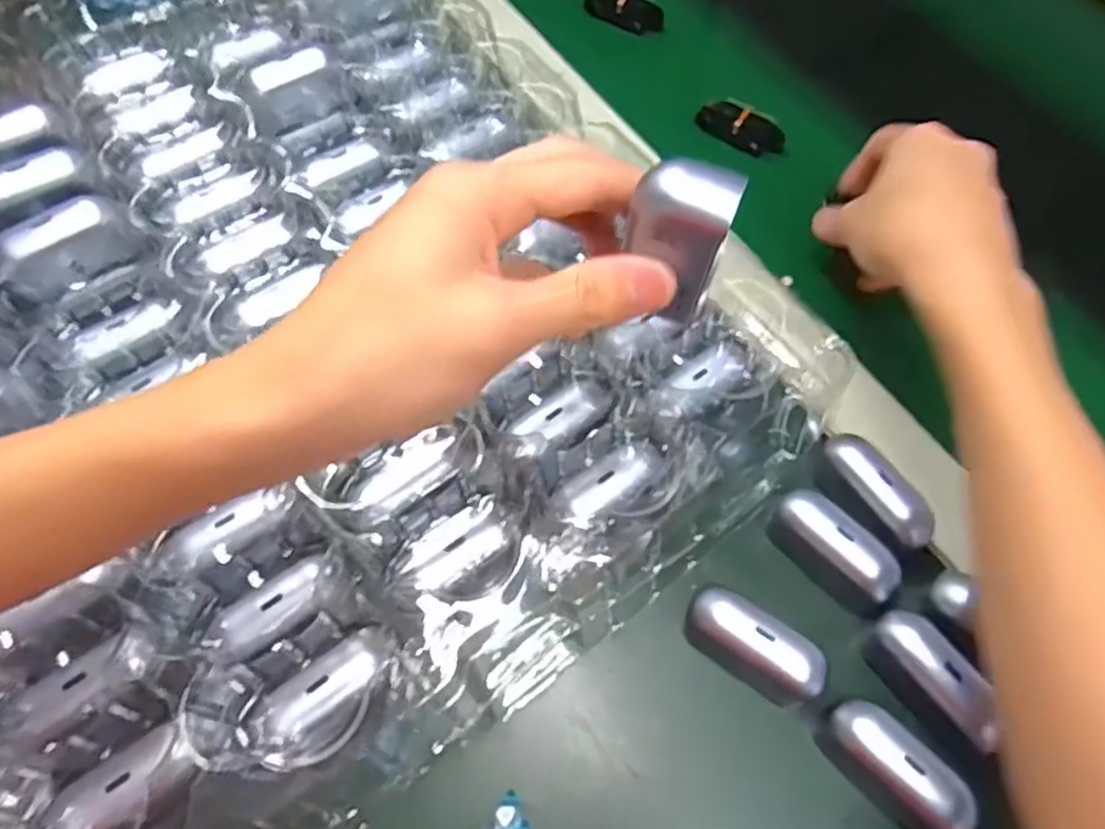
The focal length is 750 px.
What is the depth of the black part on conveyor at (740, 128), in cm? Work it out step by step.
Edge pixels: (701, 107), (783, 149)
Actual size ≈ 5.9 cm
Apparent size = √((783 - 701)² + (149 - 107)²) = 92 px
Depth = focal length × actual size / apparent size = 750 × 5.9 / 92 = 48.1 cm
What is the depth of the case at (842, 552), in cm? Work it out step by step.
Edge pixels: (777, 504), (891, 600)
Actual size ≈ 6.5 cm
Apparent size = √((891 - 777)² + (600 - 504)²) = 149 px
Depth = focal length × actual size / apparent size = 750 × 6.5 / 149 = 32.7 cm
